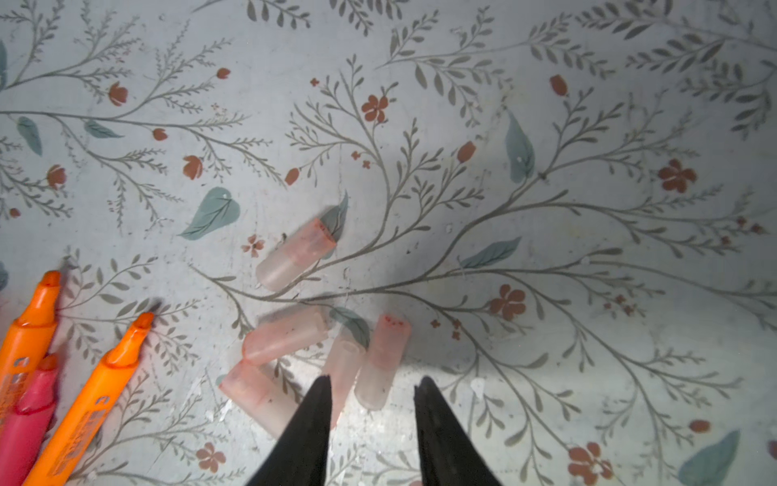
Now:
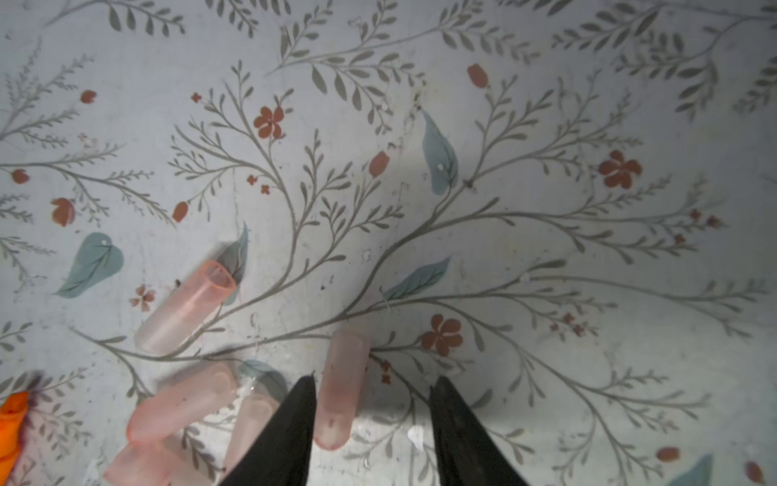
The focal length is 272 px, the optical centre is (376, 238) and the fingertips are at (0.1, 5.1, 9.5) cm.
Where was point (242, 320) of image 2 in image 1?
[336, 272]
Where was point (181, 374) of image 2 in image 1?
[280, 313]
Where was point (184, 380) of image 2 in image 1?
[282, 318]
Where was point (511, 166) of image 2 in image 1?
[581, 164]
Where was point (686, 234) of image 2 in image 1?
[732, 237]
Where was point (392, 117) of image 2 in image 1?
[481, 113]
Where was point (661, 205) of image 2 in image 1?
[711, 209]
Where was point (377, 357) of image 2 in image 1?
[450, 316]
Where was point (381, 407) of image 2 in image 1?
[449, 359]
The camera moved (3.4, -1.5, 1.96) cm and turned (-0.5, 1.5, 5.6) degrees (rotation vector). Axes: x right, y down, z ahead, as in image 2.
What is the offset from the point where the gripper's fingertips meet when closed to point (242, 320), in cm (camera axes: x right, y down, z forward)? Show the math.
Match in image 1: (336, 272)
Lens distortion: small
Without the rotation = (336, 272) rotated by (0.5, -1.5, -5.6) degrees = (332, 274)
Shift in x = 332 − 242 = 90 px
Pixels from centre = 332 − 376 = -44 px
Depth = (focal length × move right − pixels from centre × move ahead) / shift = (272 × 3.4 − (-44) × 1.96) / 90 = (924.8 − (-86.24)) / 90 = 1011.04 / 90 = 11.2 cm
Right of the camera ≈ -5.5 cm
Down from the camera ≈ 3.1 cm
From the fingertips = (right, down, depth) − fingertips = (-5.5, 3.1, 11.2) − (0.1, 5.1, 9.5) = (-5.6, -2.0, 1.7) cm
Between the fingers? no
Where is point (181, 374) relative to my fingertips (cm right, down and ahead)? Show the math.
Match in image 1: (280, 313)
Lens distortion: small
Without the rotation = (280, 313) rotated by (0.5, -1.5, -5.6) degrees = (280, 321)
Shift in x = 280 − 181 = 99 px
Pixels from centre = 280 − 376 = -96 px
Depth = (focal length × move right − pixels from centre × move ahead) / shift = (272 × 3.4 − (-96) × 1.96) / 99 = (924.8 − (-188.16)) / 99 = 1112.96 / 99 = 11.2 cm
Right of the camera ≈ -8.0 cm
Down from the camera ≈ 5.2 cm
From the fingertips = (right, down, depth) − fingertips = (-8.0, 5.2, 11.2) − (0.1, 5.1, 9.5) = (-8.1, 0.1, 1.7) cm
Between the fingers? no
